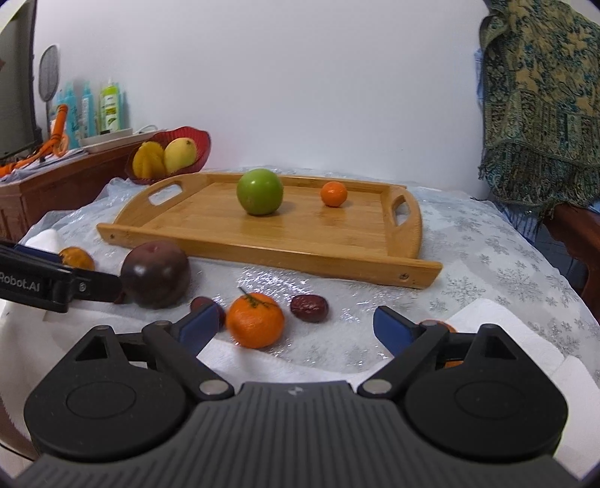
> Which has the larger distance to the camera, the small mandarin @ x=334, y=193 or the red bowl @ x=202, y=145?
The red bowl.
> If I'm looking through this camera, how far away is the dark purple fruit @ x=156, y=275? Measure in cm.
19.7 cm.
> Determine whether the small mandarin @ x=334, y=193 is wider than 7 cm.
Nope.
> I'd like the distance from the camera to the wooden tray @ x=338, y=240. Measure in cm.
28.9 cm.
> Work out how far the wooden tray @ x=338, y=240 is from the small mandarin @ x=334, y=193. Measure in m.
0.096 m.
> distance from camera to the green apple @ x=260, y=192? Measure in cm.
32.6 cm.
